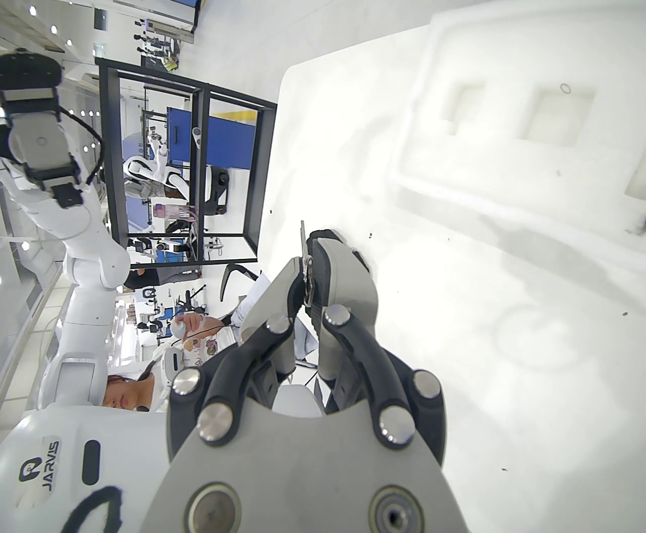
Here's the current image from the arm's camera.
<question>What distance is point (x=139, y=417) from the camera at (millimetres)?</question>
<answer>424mm</answer>
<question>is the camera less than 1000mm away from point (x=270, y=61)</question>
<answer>no</answer>
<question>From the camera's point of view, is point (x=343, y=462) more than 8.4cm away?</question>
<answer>no</answer>
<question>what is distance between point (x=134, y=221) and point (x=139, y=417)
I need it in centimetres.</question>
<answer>404.1cm</answer>
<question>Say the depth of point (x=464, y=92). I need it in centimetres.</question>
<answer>25.1cm</answer>
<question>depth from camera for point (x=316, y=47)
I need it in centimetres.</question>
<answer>147.7cm</answer>
